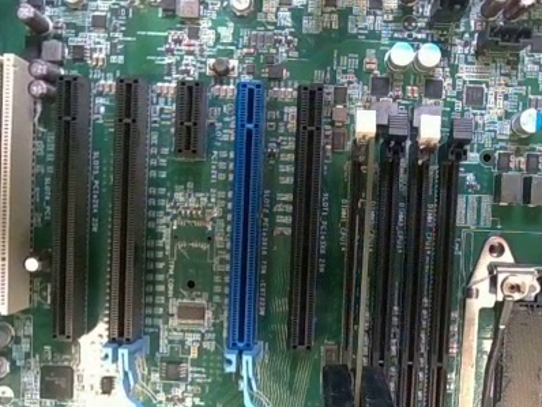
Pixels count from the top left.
Can you see the motherboard? Return a boolean. true
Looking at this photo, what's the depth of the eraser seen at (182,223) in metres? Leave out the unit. can't see any eraser
How far is the blue socket seen at (243,219) from where the picture was taken in metres? Leave out the unit. 0.183
